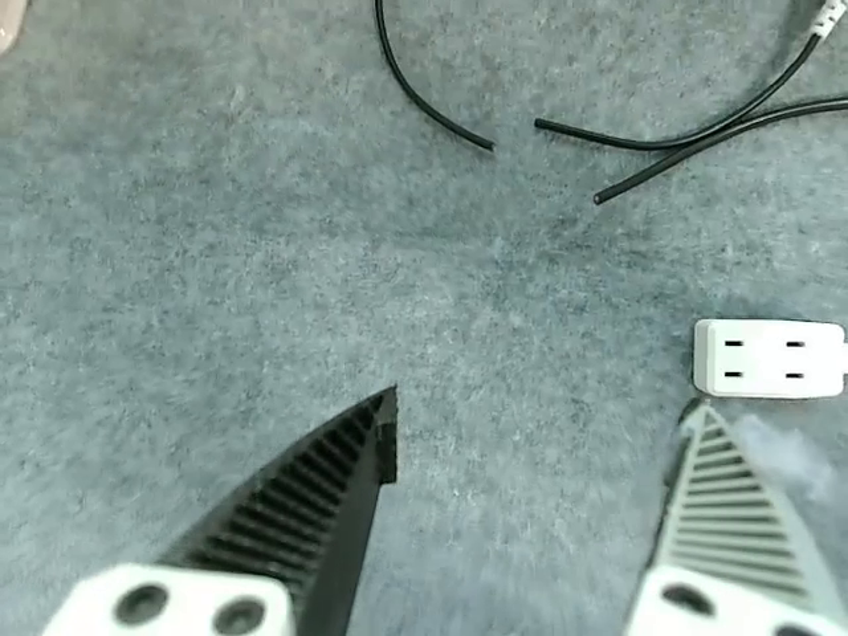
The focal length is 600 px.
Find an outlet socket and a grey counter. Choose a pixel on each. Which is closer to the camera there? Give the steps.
Outlet socket: pixel (767, 358), depth ~ 22.6 cm
Grey counter: pixel (200, 265), depth ~ 30.0 cm
Compare the depths: 22.6 < 30.0
Closer: outlet socket
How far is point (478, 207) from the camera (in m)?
0.273
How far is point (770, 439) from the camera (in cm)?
24.2
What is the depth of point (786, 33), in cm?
25.1
